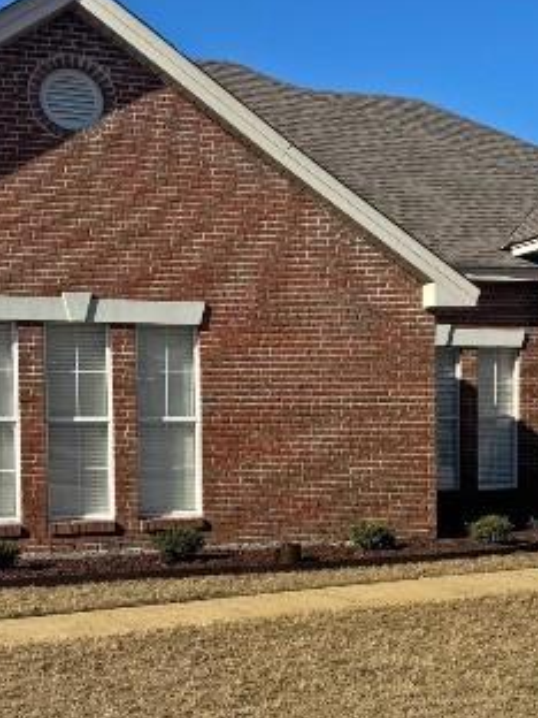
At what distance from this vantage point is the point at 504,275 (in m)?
19.5

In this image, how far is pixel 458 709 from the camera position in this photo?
8016 mm

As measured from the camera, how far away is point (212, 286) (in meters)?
15.3

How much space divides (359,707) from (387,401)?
26.8 ft

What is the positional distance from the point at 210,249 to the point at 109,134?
1.78 metres

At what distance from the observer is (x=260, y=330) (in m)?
15.5

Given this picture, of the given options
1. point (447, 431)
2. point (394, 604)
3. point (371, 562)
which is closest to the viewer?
point (394, 604)

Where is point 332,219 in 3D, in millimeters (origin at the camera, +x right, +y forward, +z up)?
(813, 15872, 1750)

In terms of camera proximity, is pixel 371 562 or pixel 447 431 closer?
pixel 371 562

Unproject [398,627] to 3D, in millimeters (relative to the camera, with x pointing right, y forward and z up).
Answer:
(1163, 10886, -2399)

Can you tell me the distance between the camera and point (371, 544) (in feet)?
50.3

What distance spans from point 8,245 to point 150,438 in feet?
9.18

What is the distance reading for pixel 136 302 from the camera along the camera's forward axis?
15.0 metres

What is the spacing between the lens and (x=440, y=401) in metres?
19.2

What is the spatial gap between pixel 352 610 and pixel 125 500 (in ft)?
13.8

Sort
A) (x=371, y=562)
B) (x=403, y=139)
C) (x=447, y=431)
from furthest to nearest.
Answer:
(x=403, y=139) > (x=447, y=431) > (x=371, y=562)

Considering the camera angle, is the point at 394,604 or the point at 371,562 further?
the point at 371,562

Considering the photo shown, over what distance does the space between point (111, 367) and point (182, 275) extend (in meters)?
1.41

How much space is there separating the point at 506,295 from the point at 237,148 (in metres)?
6.09

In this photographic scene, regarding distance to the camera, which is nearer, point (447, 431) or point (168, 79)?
point (168, 79)

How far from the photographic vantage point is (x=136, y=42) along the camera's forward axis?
49.8 feet

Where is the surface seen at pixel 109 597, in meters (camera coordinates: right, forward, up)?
(-1.63, 12.61, -2.44)

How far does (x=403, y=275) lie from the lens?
53.1ft
